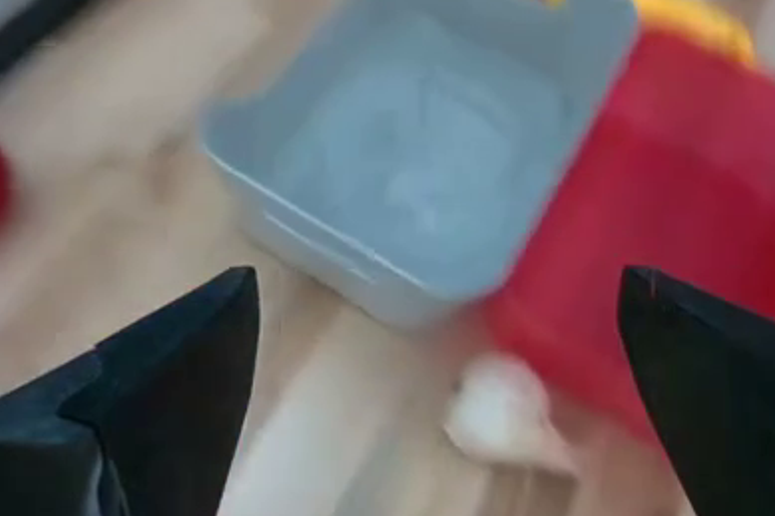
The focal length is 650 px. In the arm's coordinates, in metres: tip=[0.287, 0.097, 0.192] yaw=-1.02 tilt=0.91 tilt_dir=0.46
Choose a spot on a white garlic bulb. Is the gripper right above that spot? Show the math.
White garlic bulb: pixel (505, 409)
Going straight down, the gripper lands at: (354, 473)
Gap right in the picture ≈ 0.056 m
Gap up in the picture ≈ 0.019 m
Picture right, in the arm's axes = (cos(yaw), sin(yaw)) = (cos(-1.02), sin(-1.02)) = (0.523, -0.852)
Picture up, in the arm's axes = (-sin(yaw), cos(yaw)) = (0.852, 0.523)
Move = gap right × picture right + gap up × picture up = 0.056 × (0.523, -0.852) + 0.019 × (0.852, 0.523) = (0.045, -0.038) m
Target = tip + move = (0.287, 0.097) + (0.045, -0.038) = (0.332, 0.059) m
Distance to move = √(0.045² + (-0.038)²) = 0.059 m
Lined up (within 0.02 m)? 0.059 ≥ 0.02, so no
